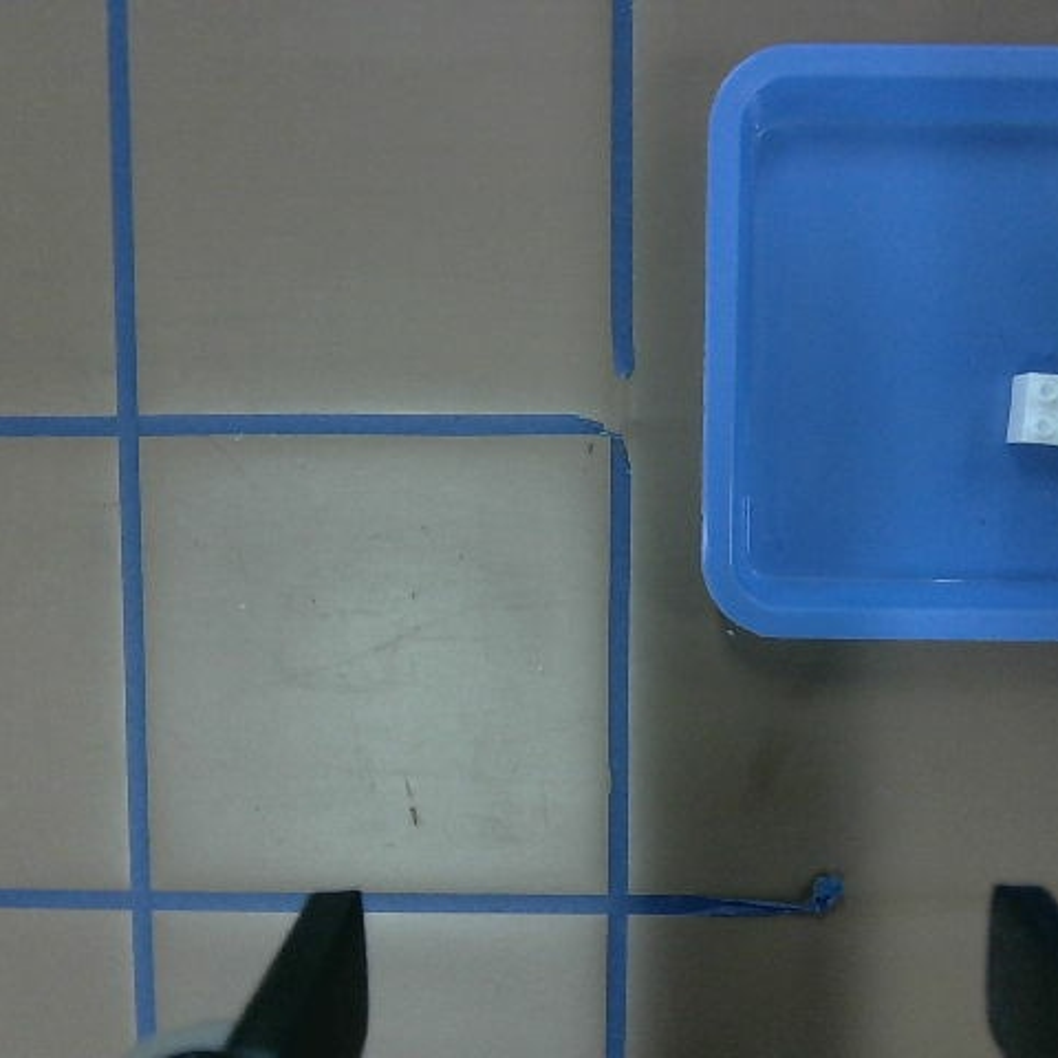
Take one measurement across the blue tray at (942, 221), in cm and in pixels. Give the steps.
True size ≈ 26.3 cm
Opposite edges: (1002, 637), (1007, 48)
Apparent size = √((1007 − 1002)² + (637 − 48)²) = 589 px
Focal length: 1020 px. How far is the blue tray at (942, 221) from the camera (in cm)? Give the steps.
Distance from the camera = focal length × true size / apparent size = 1020 × 26.3 / 589 = 45.5 cm
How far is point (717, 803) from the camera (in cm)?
50.9
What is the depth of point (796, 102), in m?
0.470
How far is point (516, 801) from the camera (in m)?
0.511
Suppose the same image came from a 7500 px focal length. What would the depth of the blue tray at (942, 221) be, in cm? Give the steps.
Distance from the camera = focal length × true size / apparent size = 7500 × 26.3 / 589 = 334.9 cm
